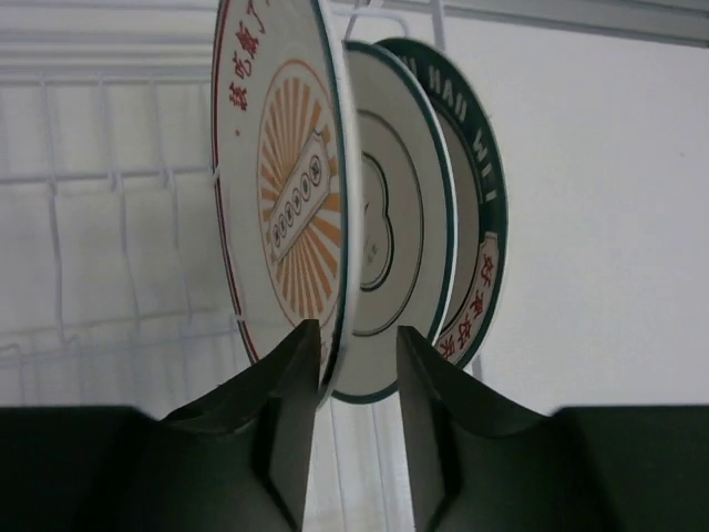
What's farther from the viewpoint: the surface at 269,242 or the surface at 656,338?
The surface at 656,338.

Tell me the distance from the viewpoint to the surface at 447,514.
Approx. 73 millimeters.

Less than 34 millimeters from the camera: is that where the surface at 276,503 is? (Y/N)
N.

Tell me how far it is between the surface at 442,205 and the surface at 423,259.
Approx. 25 millimeters.

